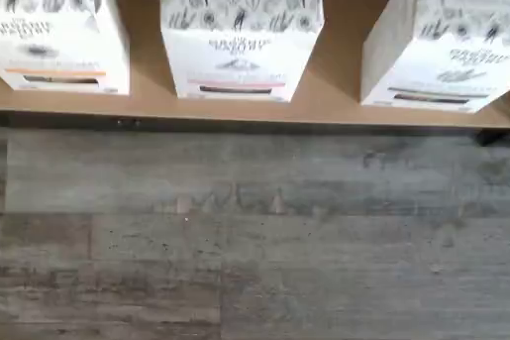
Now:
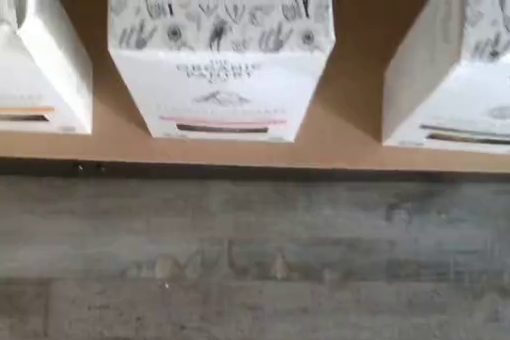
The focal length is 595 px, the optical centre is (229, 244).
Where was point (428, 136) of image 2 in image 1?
[395, 96]
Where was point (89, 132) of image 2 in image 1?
[127, 93]
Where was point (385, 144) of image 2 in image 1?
[363, 103]
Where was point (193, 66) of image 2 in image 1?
[221, 41]
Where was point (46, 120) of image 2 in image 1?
[96, 83]
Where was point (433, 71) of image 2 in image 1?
[396, 46]
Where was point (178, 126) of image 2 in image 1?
[201, 88]
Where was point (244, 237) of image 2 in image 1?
[249, 180]
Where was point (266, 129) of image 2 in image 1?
[270, 91]
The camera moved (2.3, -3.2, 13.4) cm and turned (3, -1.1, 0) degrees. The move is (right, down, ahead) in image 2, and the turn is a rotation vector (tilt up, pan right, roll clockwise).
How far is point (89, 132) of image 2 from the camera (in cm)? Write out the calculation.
Same point in image 1: (127, 93)
Lens distortion: small
Corrected for the turn = (127, 93) rotated by (-3, 1.1, 0) degrees = (140, 126)
Parallax in x = 140 - 89 = 51 px
Pixels from centre = 140 - 229 = -89 px
Depth = (focal length · move right - pixels from centre · move ahead) / parallax = (595 · 2.3 - (-89) · 13.4) / 51 = (1368.5 - (-1192.6)) / 51 = 2561.1 / 51 = 50.2 cm
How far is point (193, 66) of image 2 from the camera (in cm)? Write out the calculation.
Same point in image 1: (221, 41)
Lens distortion: small
Corrected for the turn = (221, 41) rotated by (-3, 1.1, 0) degrees = (232, 75)
Parallax in x = 232 - 193 = 39 px
Pixels from centre = 232 - 229 = 3 px
Depth = (focal length · move right - pixels from centre · move ahead) / parallax = (595 · 2.3 - 3 · 13.4) / 39 = (1368.5 - 40.2) / 39 = 1328.3 / 39 = 34.1 cm
